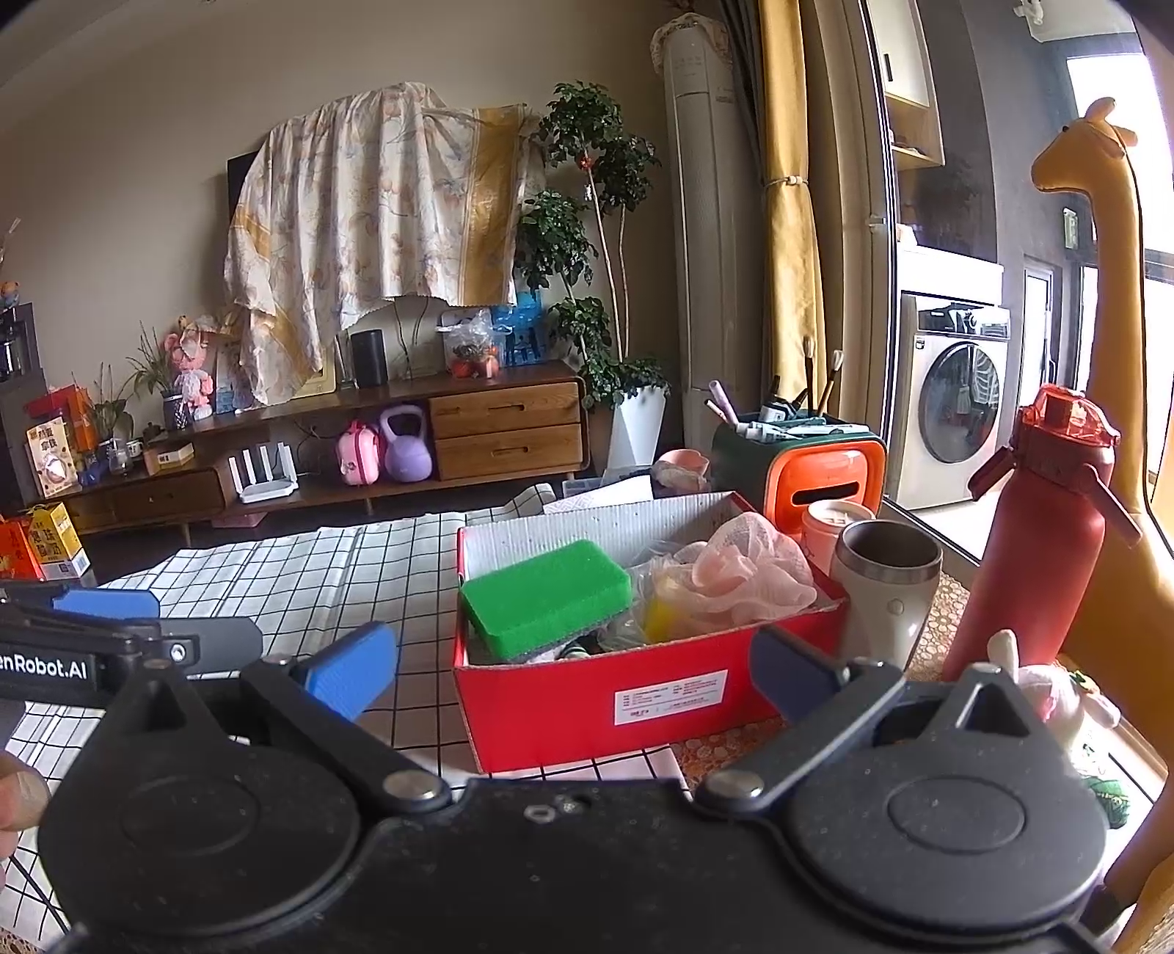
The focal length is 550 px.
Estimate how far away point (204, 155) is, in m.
1.44
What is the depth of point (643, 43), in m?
1.51
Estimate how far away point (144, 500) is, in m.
1.59
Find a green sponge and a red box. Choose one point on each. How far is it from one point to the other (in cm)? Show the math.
Green sponge: pixel (527, 607), depth: about 34.5 cm
Red box: pixel (569, 710), depth: about 32.9 cm
Gap in the image plane: about 7.0 cm
Depth gap = 34.5 - 32.9 = 1.6 cm
Straight-line distance = sqrt(gap in the image plane^2 + depth gap^2) = sqrt(7.0^2 + 1.6^2) = 7.2 cm
